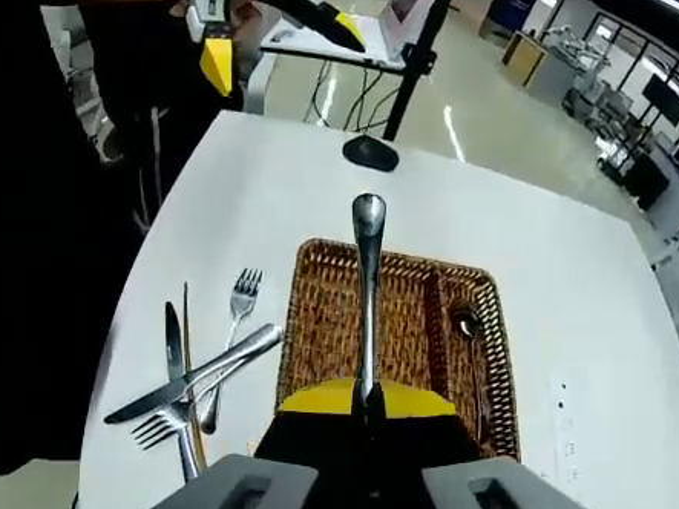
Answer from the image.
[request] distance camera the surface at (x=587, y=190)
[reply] around 249.0 centimetres
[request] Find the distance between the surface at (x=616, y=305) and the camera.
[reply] around 49.4 centimetres
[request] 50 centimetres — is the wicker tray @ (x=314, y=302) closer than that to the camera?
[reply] yes
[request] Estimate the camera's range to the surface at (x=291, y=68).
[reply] around 245.5 centimetres
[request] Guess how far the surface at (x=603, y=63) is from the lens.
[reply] around 315.6 centimetres
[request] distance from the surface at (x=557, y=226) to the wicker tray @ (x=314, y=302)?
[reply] around 55.6 centimetres
